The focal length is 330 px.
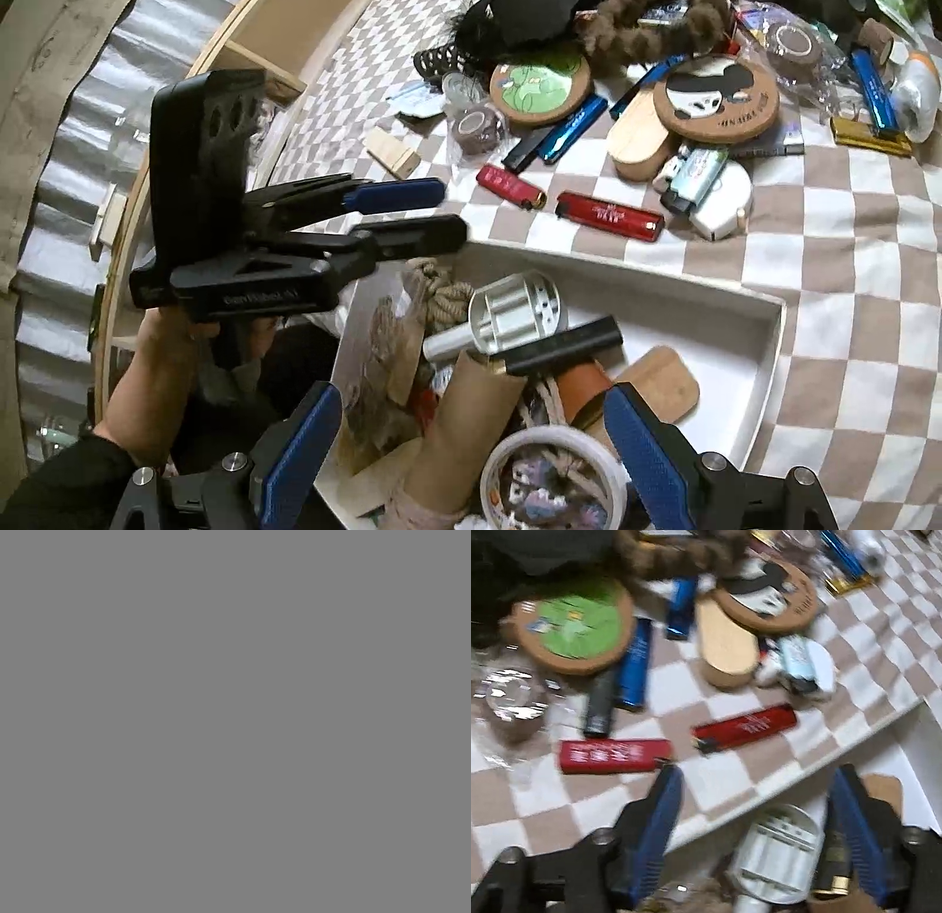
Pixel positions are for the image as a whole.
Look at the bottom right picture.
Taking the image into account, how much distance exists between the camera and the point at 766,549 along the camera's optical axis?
1.042ft

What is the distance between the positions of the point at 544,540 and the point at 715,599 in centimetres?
15.0

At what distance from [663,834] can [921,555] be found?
570mm

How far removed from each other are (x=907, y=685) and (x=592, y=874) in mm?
322

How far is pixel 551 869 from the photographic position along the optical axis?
0.244 feet

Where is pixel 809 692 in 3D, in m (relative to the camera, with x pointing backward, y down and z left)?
(-0.245, -0.021, -0.079)

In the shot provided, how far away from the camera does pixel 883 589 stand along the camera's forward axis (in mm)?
344

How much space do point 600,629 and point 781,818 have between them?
0.185 metres

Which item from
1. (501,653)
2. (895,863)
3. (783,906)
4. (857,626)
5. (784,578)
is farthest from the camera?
(857,626)

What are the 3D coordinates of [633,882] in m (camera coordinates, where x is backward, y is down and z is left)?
(-0.070, 0.038, 0.018)

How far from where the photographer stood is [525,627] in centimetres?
20.7

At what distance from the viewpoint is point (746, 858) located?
0.185m

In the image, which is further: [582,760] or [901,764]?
[901,764]

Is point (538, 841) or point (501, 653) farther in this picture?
point (501, 653)

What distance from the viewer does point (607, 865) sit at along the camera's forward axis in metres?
0.075

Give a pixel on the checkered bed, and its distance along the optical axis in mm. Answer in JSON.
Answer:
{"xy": [892, 643], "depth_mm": 305}

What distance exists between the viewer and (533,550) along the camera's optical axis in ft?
0.656

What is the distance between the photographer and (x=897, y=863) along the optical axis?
0.068m
